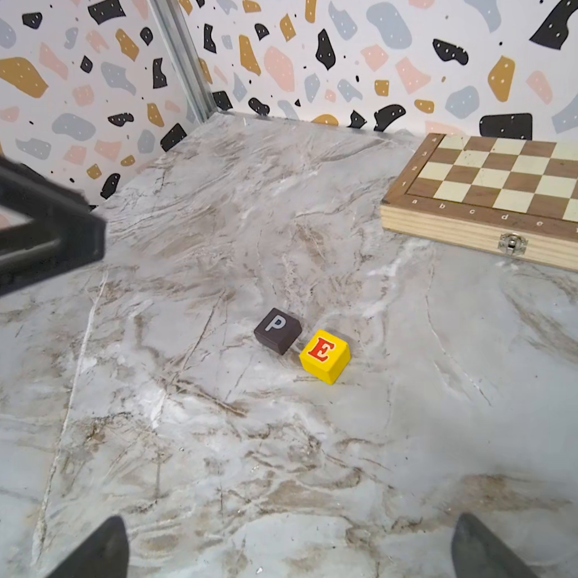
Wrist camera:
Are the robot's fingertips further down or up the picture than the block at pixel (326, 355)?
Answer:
Down.
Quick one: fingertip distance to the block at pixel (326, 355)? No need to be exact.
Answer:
8 inches.
